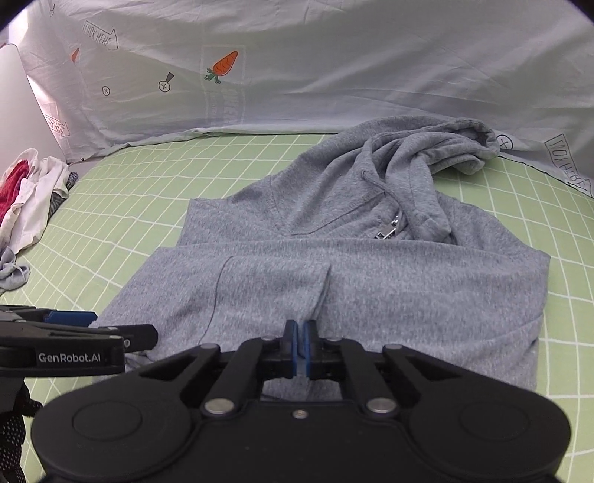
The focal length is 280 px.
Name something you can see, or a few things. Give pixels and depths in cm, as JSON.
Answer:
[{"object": "grey hoodie", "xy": [371, 282], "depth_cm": 17.4}]

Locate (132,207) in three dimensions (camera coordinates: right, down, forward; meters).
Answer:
(-0.250, -0.074, 0.346)

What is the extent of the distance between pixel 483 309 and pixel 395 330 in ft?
0.210

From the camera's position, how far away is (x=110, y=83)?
405 mm

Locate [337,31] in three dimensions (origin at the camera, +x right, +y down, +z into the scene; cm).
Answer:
(4.7, -31.2, 28.4)

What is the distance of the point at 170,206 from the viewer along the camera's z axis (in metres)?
0.328

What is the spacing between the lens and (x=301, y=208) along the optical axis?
0.255m

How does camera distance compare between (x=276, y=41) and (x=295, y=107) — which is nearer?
(x=276, y=41)

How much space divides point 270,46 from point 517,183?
0.397 m

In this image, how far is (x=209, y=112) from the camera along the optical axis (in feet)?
1.452

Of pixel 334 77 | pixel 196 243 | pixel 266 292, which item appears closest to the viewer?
pixel 266 292

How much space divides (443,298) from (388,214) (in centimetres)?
8.5

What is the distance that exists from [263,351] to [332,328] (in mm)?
77

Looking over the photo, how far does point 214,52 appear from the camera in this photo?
34.5 centimetres

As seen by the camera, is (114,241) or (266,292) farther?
(114,241)

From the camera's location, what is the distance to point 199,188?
341mm

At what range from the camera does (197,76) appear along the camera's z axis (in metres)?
0.383

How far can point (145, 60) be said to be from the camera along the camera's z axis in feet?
1.159
